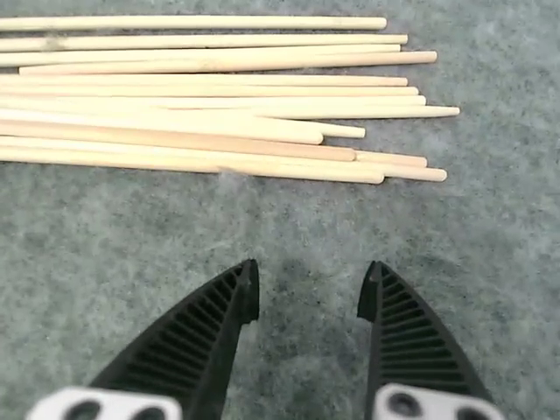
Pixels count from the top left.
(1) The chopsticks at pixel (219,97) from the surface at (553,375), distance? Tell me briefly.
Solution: Somewhere around 0.177 m.
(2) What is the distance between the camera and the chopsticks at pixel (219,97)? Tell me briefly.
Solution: Looks like 0.179 m.
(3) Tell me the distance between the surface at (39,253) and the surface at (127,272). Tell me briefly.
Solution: Approximately 0.033 m.
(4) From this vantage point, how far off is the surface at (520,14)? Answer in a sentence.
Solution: I'd say 0.221 m.
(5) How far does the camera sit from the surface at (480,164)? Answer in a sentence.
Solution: I'd estimate 0.182 m.
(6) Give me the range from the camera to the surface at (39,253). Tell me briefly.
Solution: Around 0.148 m.
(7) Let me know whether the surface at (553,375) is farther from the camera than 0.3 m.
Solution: no
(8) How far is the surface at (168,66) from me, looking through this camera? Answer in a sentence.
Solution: It's about 0.181 m away.
